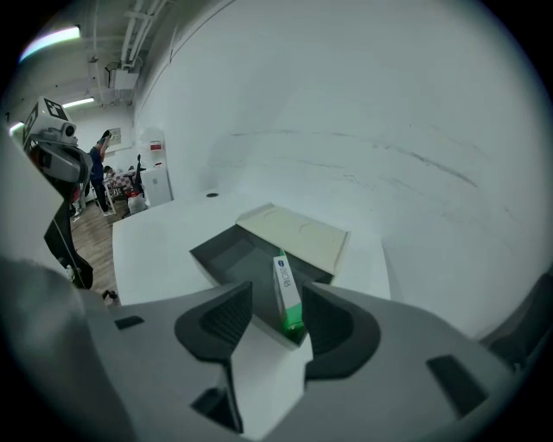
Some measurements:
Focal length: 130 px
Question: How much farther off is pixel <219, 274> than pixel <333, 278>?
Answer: 2.2 inches.

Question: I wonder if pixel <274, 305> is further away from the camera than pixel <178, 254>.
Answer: no

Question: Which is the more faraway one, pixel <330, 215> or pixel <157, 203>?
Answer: Pixel <157, 203> is further.

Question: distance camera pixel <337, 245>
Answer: 9.5 inches.

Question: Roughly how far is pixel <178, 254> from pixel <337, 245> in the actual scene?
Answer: It's about 14.0 inches.

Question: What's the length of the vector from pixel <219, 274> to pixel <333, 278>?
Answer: Looks like 8.3 inches.

